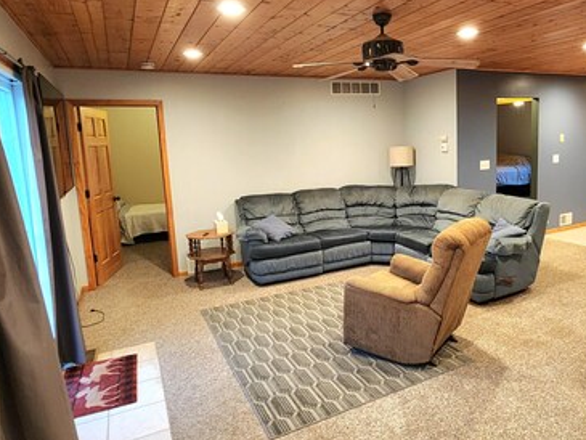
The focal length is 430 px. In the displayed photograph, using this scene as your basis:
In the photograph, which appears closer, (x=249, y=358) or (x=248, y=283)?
(x=249, y=358)

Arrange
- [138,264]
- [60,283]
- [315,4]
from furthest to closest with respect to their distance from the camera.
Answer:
[138,264] > [60,283] > [315,4]

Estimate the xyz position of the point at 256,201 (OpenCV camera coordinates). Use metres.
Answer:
(-0.44, -0.26, 5.71)

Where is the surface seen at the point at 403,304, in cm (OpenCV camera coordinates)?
(77, 57, 289)

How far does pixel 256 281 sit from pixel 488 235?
9.49ft

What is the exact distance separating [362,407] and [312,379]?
457 millimetres

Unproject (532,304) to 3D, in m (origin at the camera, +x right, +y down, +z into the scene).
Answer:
(2.27, 0.79, 3.84)

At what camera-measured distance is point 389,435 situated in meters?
2.38

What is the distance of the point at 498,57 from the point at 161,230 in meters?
5.84

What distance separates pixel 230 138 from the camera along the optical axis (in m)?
5.77

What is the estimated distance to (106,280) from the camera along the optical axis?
18.6 feet

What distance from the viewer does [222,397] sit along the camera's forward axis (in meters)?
2.95

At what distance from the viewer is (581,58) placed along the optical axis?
4.75 meters

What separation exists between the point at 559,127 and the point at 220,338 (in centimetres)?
575

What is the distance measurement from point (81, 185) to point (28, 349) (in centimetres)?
383

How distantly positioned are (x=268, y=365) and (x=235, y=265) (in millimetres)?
2797

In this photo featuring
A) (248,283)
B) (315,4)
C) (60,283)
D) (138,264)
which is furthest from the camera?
(138,264)

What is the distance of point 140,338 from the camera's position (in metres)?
3.98

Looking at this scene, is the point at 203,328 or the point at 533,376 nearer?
the point at 533,376

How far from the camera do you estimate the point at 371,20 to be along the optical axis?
302 centimetres

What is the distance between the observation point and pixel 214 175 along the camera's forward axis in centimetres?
578

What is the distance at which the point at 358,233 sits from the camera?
5.36 meters

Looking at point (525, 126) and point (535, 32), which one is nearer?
point (535, 32)
